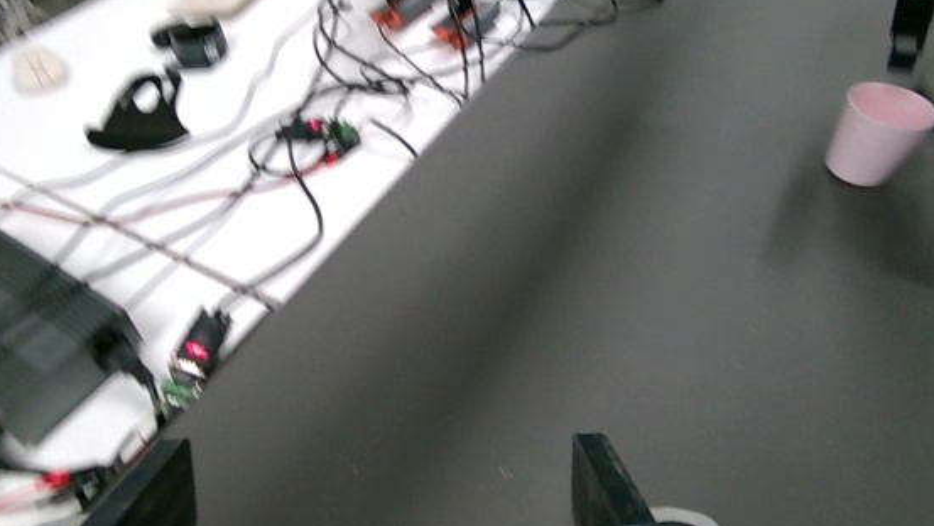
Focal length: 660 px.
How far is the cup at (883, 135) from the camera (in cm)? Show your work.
True size ≈ 10.0 cm
Endpoints: (867, 185), (899, 87)
Size in the image = sqrt((899 - 867)^2 + (185 - 87)^2) = 103 px
Distance = focal length * true size / size in the image = 660 * 10.0 / 103 = 64.1 cm
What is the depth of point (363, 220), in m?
0.68
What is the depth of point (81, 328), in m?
0.53
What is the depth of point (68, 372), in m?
0.52
